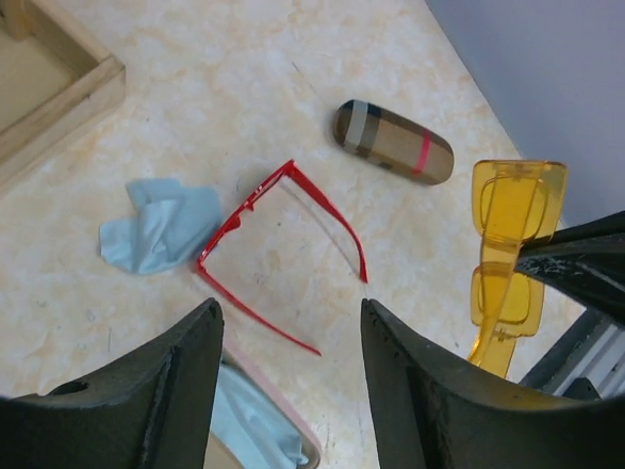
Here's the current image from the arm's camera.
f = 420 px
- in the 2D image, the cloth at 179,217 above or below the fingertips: above
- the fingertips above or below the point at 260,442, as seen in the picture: above
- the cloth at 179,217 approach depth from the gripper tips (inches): 7.7
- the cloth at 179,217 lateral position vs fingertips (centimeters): left: 10.6
